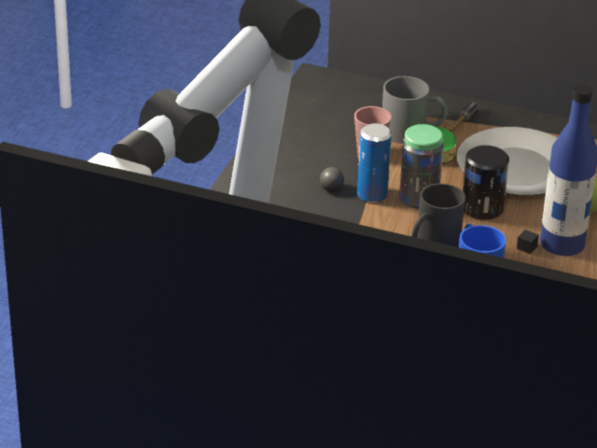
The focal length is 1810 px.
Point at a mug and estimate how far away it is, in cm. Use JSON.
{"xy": [409, 105], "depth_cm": 323.9}
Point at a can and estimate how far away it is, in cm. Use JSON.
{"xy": [485, 182], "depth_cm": 304.9}
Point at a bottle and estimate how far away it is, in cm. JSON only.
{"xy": [570, 181], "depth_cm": 293.3}
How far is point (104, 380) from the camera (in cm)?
250.2
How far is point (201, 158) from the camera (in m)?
2.648
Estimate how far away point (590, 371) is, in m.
2.197
